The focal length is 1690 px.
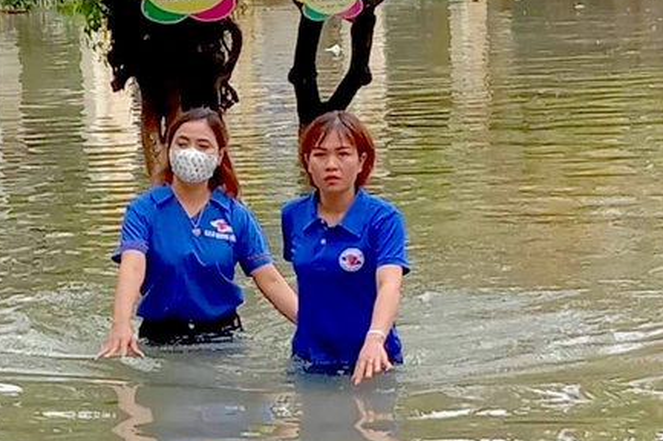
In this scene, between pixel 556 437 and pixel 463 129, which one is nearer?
pixel 556 437

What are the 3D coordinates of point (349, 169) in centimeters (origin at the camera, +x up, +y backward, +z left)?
(19, -619, -7)

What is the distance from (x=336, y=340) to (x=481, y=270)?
98.6 inches

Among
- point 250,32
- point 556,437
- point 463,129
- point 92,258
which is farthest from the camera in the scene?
point 250,32

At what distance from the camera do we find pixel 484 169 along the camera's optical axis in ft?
40.6

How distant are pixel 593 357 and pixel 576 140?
7.02m

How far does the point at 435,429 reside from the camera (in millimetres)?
5821

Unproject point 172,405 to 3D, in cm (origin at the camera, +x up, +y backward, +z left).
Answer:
(-68, -622, 59)

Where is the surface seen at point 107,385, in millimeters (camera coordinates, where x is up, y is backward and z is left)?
(-641, -6536, 871)

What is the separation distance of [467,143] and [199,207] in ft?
24.1

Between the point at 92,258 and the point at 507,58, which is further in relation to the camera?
the point at 507,58

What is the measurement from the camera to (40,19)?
38471 mm

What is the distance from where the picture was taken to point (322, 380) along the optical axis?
6.46 metres

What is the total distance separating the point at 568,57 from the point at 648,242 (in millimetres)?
12962

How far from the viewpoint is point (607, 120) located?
49.3 feet

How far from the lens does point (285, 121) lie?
52.2 ft

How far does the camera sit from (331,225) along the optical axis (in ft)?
20.7

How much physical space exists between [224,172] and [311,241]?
641 mm

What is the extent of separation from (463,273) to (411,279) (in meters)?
0.28

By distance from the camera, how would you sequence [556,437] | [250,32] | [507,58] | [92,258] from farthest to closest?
1. [250,32]
2. [507,58]
3. [92,258]
4. [556,437]

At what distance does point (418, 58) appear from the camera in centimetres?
2303

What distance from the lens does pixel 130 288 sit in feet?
21.2

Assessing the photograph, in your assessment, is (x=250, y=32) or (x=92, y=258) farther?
(x=250, y=32)
